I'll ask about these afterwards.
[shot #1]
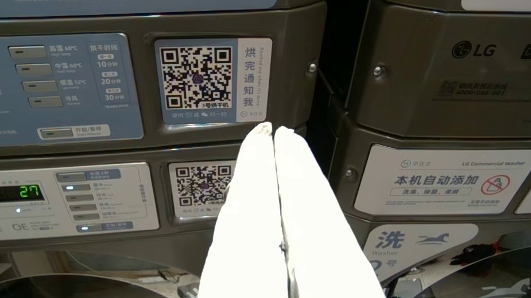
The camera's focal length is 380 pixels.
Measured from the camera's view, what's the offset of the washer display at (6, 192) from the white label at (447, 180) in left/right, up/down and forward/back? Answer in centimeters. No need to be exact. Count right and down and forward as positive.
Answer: [-49, +1, -4]
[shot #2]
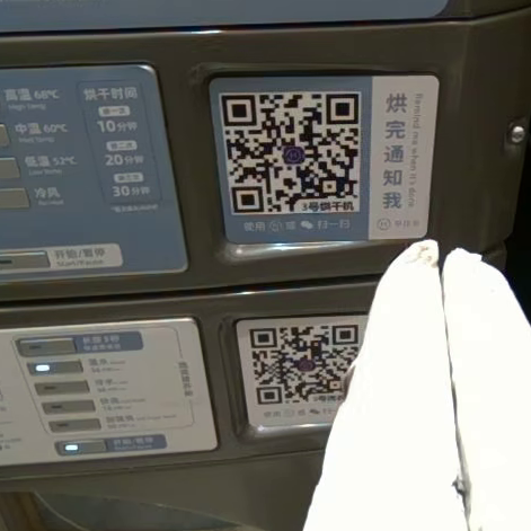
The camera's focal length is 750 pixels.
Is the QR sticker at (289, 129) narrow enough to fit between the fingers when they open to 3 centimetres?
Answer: no
